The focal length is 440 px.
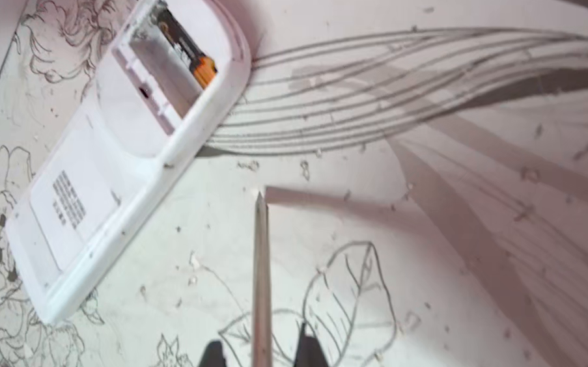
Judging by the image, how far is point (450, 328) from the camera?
133mm

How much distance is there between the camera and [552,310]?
12.2 centimetres

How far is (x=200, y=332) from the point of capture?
0.566 ft

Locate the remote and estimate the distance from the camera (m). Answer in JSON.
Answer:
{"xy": [133, 140], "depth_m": 0.167}

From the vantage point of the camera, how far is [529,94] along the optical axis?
0.122 metres

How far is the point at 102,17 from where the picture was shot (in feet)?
0.658

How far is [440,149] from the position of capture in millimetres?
133

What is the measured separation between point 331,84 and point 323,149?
0.021 m

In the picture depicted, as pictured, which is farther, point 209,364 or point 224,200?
point 224,200

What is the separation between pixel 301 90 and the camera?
15.3 centimetres

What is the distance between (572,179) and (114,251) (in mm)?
161

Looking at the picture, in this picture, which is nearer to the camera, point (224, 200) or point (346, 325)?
point (346, 325)

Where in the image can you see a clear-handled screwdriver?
(260, 275)

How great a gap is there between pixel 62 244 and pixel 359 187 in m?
0.129

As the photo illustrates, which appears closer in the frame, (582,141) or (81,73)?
(582,141)

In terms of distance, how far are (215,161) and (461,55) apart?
93mm

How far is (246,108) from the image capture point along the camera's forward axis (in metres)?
0.163

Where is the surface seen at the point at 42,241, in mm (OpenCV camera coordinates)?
(-111, 23, 191)

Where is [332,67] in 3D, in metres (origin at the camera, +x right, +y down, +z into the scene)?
(0.013, -0.037, 0.147)
